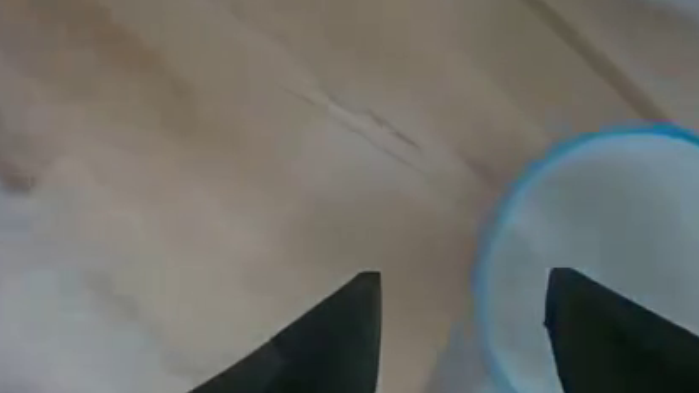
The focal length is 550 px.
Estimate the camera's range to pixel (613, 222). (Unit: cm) 23.1cm.
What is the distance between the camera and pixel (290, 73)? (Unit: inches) 9.7in.
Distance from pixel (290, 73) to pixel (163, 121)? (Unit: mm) 59mm.
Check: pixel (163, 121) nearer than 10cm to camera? No.
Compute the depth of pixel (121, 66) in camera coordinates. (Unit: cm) 25.3cm.
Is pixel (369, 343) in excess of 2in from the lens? Yes.
